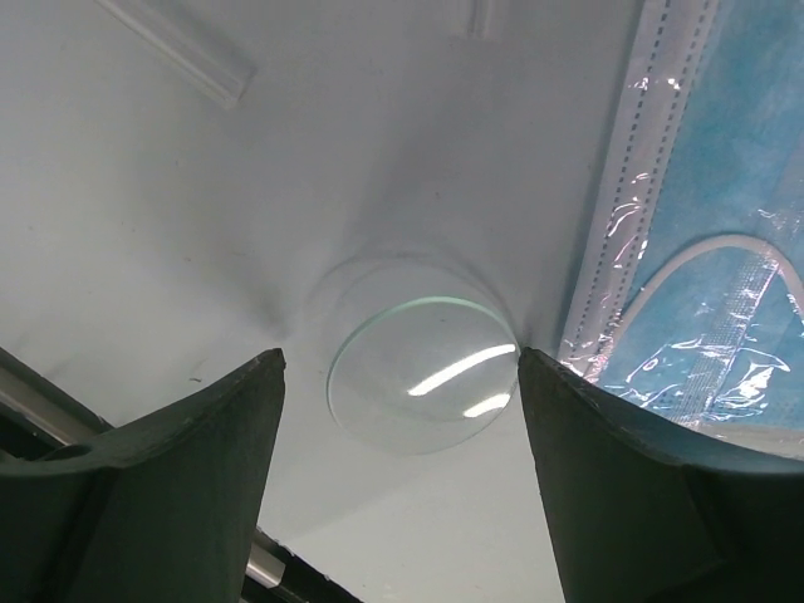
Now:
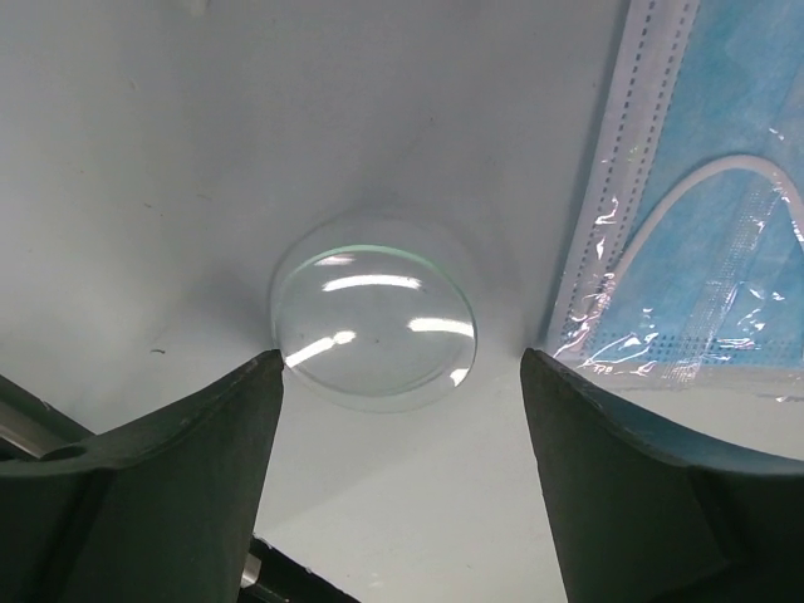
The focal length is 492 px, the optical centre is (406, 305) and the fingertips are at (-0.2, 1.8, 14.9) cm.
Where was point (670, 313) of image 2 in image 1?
[669, 372]
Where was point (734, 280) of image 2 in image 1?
[732, 346]
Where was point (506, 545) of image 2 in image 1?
[513, 569]
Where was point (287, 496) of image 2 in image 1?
[308, 510]
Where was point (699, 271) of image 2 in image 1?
[696, 337]
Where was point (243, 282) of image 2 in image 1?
[274, 318]
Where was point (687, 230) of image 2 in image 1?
[684, 299]
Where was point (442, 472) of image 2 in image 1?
[452, 500]
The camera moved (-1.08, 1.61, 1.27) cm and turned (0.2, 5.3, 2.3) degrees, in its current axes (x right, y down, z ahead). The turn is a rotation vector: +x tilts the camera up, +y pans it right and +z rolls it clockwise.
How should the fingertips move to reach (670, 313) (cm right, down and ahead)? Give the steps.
Same point in image 1: (669, 372)
Lens distortion: small
Corrected for the turn = (669, 372) rotated by (-0.2, -5.3, -2.3) degrees = (616, 362)
Shift in x = 616 - 670 = -54 px
Pixels from centre = 616 - 406 = 210 px
Depth = (focal length · move right - pixels from centre · move ahead) / shift = (492 · (-1.08) - 210 · 1.27) / (-54) = (-531.36 - 266.7) / (-54) = -798.06 / (-54) = 14.8 cm
Right of the camera = (x - centre x) · depth / focal length = (670 - 406) · 14.8 / 492 = 7.9 cm
Down from the camera = (y - centre y) · depth / focal length = (313 - 305) · 14.8 / 492 = 0.2 cm
From the fingertips = (right, down, depth) - fingertips = (7.9, 0.2, 14.8) - (-0.2, 1.8, 14.9) = (8.1, -1.6, -0.1) cm
Between the fingers? no
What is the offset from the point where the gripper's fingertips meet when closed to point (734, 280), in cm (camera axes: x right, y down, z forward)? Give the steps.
Same point in image 1: (732, 346)
Lens distortion: small
Corrected for the turn = (732, 346) rotated by (-0.2, -5.3, -2.3) degrees = (672, 334)
Shift in x = 672 - 734 = -62 px
Pixels from centre = 672 - 406 = 266 px
Depth = (focal length · move right - pixels from centre · move ahead) / shift = (492 · (-1.08) - 266 · 1.27) / (-62) = (-531.36 - 337.82) / (-62) = -869.18 / (-62) = 14.0 cm
Right of the camera = (x - centre x) · depth / focal length = (734 - 406) · 14.0 / 492 = 9.3 cm
Down from the camera = (y - centre y) · depth / focal length = (280 - 305) · 14.0 / 492 = -0.7 cm
From the fingertips = (right, down, depth) - fingertips = (9.3, -0.7, 14.0) - (-0.2, 1.8, 14.9) = (9.5, -2.5, -0.9) cm
Between the fingers? no
